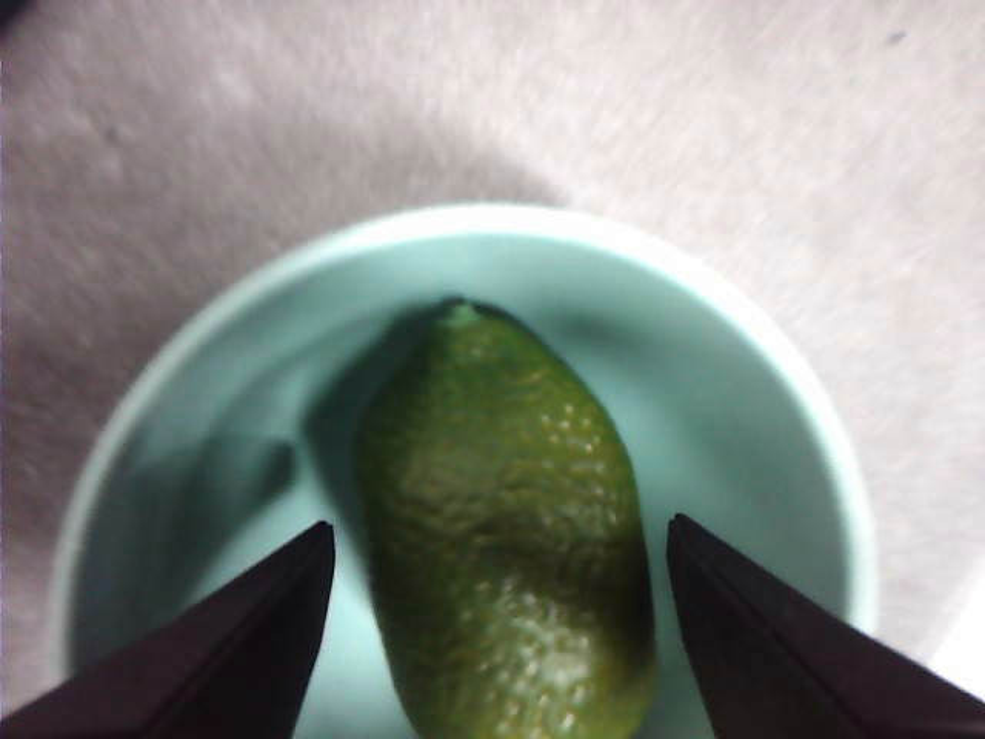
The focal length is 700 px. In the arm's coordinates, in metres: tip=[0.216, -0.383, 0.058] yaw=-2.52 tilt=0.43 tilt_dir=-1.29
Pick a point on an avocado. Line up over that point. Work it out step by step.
Avocado: pixel (510, 522)
Spot straight below the gripper: (509, 538)
Gap right in the image ≈ -0.002 m
Gap up in the image ≈ 0.005 m
Image right, in the arm's axes = (cos(yaw), sin(yaw)) = (cos(-2.52), sin(-2.52)) = (-0.813, -0.582)
Image up, in the arm's axes = (-sin(yaw), cos(yaw)) = (0.582, -0.813)
Move = gap right · image right + gap up · image up = -0.002 · (-0.813, -0.582) + 0.005 · (0.582, -0.813) = (0.005, -0.003) m
New position = tip + move = (0.216, -0.383) + (0.005, -0.003) = (0.221, -0.386) m
Length of the move = √(0.005² + (-0.003)²) = 0.006 m
Lined up before the move (within 0.02 m)? 0.006 < 0.02, so yes
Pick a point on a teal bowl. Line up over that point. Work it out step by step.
Teal bowl: pixel (186, 348)
Spot straight below the gripper: (509, 538)
Gap right in the image ≈ -0.048 m
Gap up in the image ≈ 0.032 m
Image right, in the arm's axes = (cos(yaw), sin(yaw)) = (cos(-2.52), sin(-2.52)) = (-0.813, -0.582)
Image up, in the arm's axes = (-sin(yaw), cos(yaw)) = (0.582, -0.813)
Move = gap right · image right + gap up · image up = -0.048 · (-0.813, -0.582) + 0.032 · (0.582, -0.813) = (0.058, 0.002) m
New position = tip + move = (0.216, -0.383) + (0.058, 0.002) = (0.274, -0.381) m
Length of the move = √(0.058² + 0.002²) = 0.058 m
Lined up before the move (within 0.02 m)? 0.058 ≥ 0.02, so no
